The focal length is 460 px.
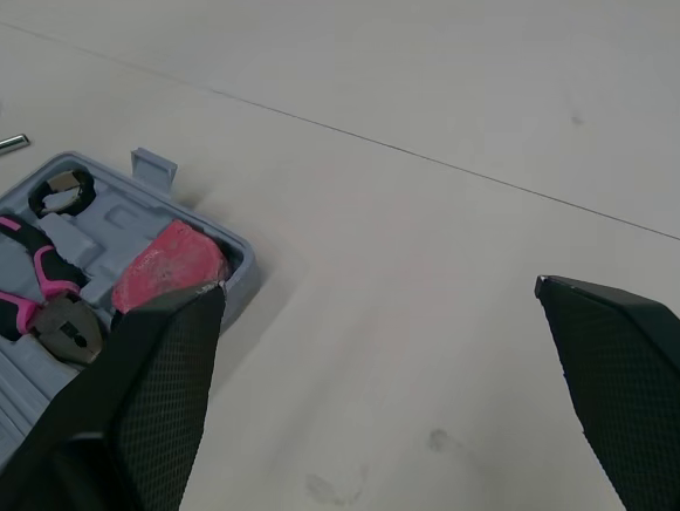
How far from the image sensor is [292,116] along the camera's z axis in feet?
1.161

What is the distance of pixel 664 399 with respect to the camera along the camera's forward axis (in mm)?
64

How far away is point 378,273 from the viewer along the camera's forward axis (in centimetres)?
24.9

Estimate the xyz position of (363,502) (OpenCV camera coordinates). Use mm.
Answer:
(9, 97, 182)

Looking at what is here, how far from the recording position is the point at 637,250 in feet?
0.772

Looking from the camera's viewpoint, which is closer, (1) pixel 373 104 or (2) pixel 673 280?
(2) pixel 673 280

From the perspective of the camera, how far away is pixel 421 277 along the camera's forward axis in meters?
0.244

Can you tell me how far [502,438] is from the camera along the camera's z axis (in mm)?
187

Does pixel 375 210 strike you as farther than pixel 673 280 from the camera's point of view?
Yes

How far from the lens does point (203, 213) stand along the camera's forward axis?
0.969 feet

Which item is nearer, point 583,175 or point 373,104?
point 583,175

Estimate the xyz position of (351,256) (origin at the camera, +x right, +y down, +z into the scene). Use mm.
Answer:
(6, 0, 259)

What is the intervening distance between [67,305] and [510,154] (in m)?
0.276

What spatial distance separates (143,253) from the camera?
0.253m

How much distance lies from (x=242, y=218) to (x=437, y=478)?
0.602 ft

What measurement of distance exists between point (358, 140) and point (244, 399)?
0.628 feet

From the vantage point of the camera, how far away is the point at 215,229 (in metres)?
0.257

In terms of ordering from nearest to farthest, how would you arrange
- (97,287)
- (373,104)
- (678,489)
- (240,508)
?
(678,489), (240,508), (97,287), (373,104)

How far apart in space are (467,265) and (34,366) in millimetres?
228

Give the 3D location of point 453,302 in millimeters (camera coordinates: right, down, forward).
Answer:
(57, 24, 232)

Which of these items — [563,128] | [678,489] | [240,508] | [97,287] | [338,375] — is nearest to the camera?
[678,489]

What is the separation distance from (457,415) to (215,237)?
0.154 metres

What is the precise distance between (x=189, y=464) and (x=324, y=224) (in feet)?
0.679
